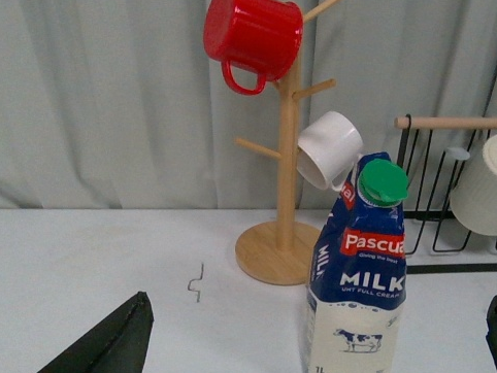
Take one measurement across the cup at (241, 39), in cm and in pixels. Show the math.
Physical size ≈ 9.1 cm
Endpoints: (204, 27), (295, 57)
Size in the image = √((295 - 204)² + (57 - 27)²) = 96 px
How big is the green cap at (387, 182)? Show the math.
Physical size ≈ 3.1 cm
Endpoints: (359, 182), (407, 182)
Size in the image = 407 - 359 = 48 px
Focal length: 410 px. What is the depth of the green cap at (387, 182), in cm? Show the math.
Distance from the camera = focal length · physical size / size in the image = 410 · 3.1 / 48 = 26.5 cm
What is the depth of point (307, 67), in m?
0.49
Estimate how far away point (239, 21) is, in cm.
34.3
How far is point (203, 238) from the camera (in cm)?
56.9
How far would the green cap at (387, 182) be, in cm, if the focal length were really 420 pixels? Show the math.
Distance from the camera = focal length · physical size / size in the image = 420 · 3.1 / 48 = 27.1 cm
